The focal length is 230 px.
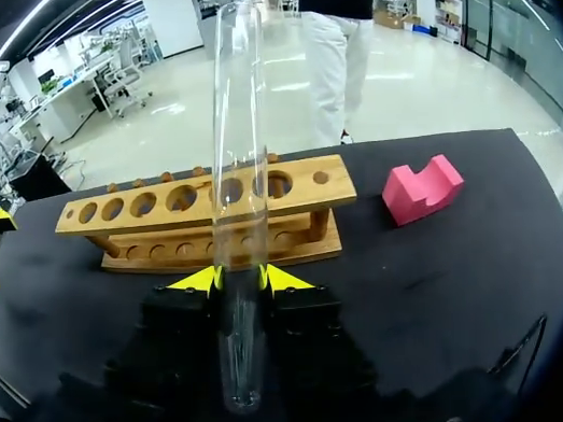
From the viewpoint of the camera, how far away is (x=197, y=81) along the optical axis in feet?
7.872

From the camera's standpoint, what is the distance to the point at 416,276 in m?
0.172

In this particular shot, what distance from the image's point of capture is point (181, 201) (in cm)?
13.9

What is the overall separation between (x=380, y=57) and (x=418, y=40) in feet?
6.840

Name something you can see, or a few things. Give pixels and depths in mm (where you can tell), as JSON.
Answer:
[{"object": "pink notched block", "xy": [422, 192], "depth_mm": 174}, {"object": "clear glass test tube", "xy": [241, 128]}]

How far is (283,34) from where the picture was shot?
3.321 meters

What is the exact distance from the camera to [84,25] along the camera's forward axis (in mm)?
2451

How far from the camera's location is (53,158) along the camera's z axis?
1728mm

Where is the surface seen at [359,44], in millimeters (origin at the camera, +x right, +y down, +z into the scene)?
(391, -736, 795)

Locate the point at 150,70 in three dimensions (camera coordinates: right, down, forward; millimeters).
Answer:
(-2495, -2720, 3258)

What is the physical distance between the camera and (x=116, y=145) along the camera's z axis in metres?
1.766

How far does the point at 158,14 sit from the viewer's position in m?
2.717

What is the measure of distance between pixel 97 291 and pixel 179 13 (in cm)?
503.2

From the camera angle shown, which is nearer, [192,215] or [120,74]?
[192,215]

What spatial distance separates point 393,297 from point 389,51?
150.80 inches

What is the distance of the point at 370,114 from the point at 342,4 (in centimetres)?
111.9

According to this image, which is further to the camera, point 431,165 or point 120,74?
point 120,74

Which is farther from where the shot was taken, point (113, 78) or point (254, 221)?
point (113, 78)
